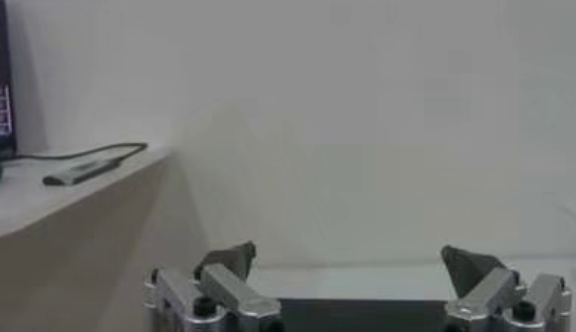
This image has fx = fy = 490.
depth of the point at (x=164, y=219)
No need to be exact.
77 centimetres

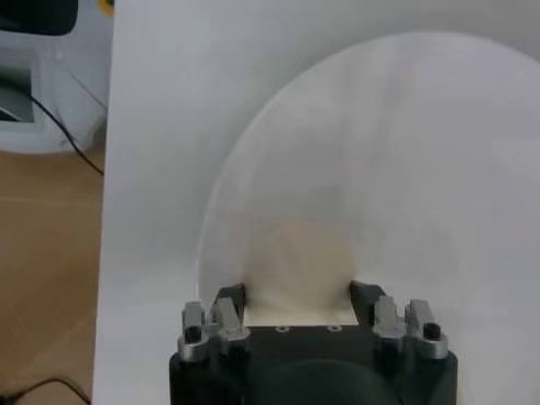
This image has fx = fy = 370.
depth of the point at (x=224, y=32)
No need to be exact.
25 centimetres

